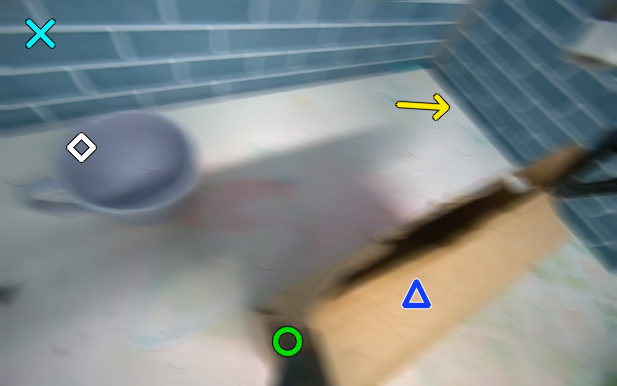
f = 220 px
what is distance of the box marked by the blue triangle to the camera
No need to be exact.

roughly 12 cm

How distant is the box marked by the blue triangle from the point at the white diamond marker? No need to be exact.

roughly 32 cm

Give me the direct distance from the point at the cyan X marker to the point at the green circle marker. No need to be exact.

roughly 40 cm

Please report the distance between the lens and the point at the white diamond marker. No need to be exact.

roughly 22 cm

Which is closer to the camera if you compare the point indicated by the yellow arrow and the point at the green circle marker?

the point at the green circle marker

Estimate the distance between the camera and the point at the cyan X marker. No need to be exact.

roughly 24 cm

